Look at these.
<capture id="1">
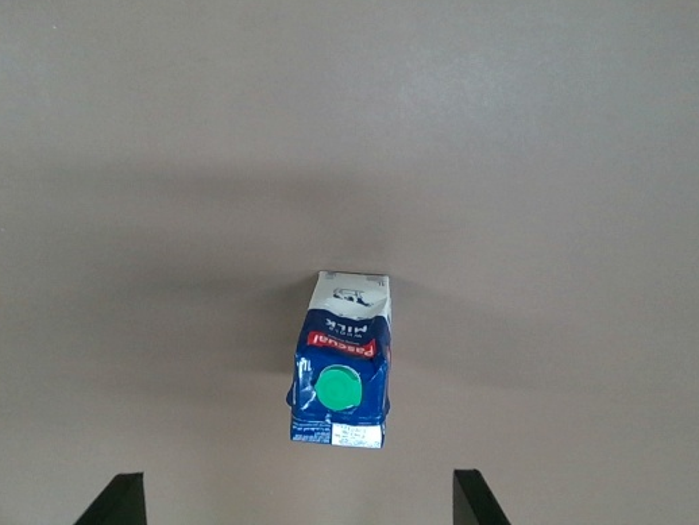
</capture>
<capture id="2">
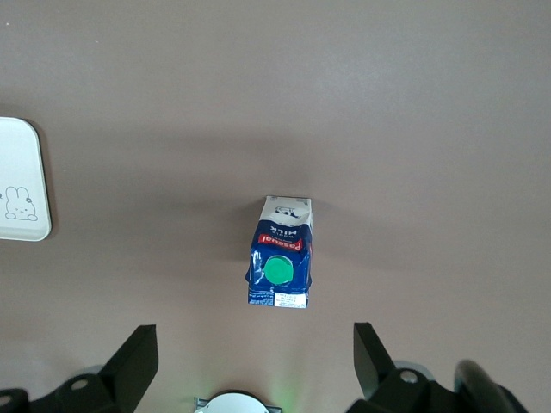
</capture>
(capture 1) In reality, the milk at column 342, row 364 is seven centimetres wide.
